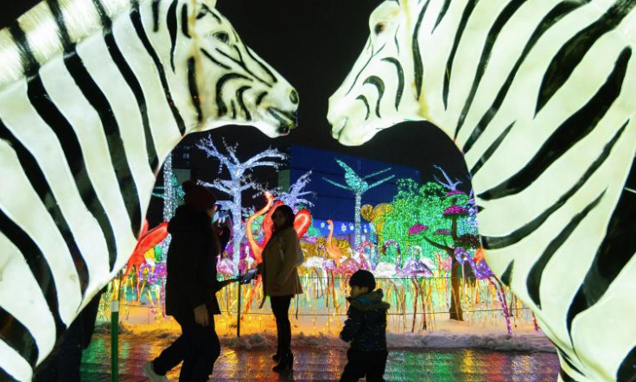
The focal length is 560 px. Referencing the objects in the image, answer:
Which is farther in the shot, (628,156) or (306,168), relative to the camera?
(306,168)

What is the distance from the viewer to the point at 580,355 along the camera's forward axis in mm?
1274

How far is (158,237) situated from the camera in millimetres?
8527

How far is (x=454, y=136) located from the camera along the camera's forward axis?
1492mm

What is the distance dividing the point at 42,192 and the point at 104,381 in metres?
4.60

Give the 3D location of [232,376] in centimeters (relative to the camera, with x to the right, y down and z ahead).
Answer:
(-86, 187, 563)

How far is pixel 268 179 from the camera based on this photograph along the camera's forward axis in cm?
4422

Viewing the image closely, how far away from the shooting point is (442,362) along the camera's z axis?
636cm

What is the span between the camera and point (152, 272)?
1274cm

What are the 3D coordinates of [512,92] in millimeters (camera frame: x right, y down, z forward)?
(473, -240, 1339)

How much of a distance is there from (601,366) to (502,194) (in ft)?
1.44

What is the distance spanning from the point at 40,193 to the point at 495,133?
1.20m

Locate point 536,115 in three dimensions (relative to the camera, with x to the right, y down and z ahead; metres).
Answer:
(0.52, -0.18, 1.30)

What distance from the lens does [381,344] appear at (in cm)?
473

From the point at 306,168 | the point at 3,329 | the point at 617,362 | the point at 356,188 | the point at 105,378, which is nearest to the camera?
the point at 617,362

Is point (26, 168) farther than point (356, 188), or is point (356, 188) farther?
point (356, 188)

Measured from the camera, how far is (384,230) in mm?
23191

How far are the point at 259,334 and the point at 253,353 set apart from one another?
60 centimetres

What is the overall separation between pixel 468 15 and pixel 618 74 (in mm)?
395

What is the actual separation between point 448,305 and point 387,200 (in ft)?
135

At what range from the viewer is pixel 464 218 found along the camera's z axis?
11673 mm

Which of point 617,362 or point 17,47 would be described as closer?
point 617,362

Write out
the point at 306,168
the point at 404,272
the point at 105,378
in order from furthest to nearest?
the point at 306,168
the point at 404,272
the point at 105,378
